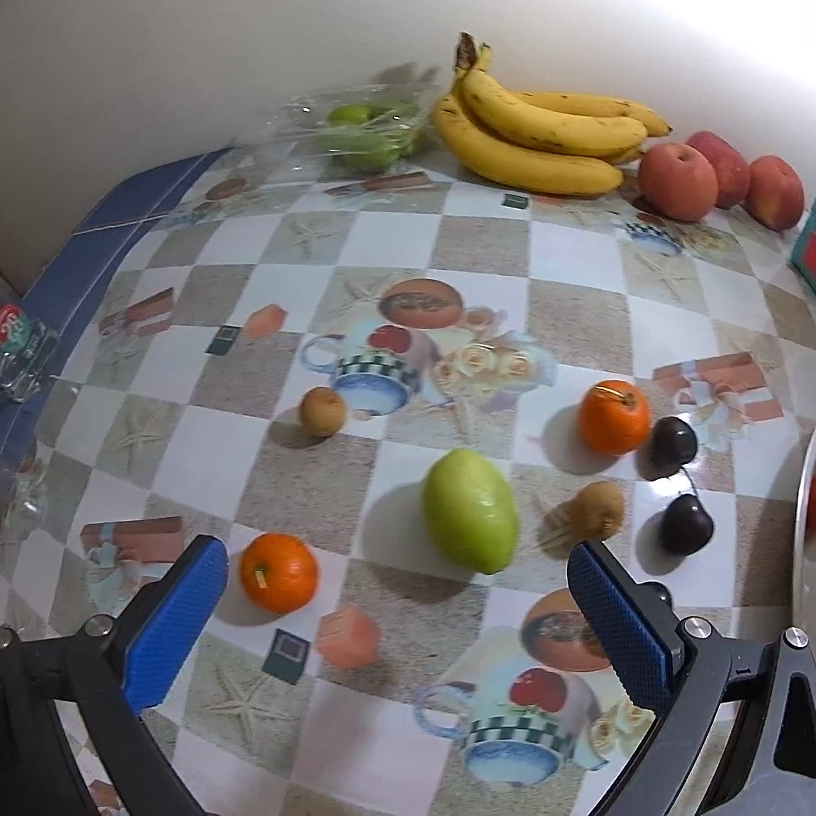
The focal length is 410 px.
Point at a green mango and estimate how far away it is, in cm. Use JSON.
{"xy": [469, 509], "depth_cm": 15.0}
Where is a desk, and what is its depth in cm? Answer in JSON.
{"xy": [321, 483], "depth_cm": 20.1}
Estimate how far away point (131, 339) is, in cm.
27.8
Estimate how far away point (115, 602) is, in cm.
18.3
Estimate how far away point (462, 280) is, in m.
0.246
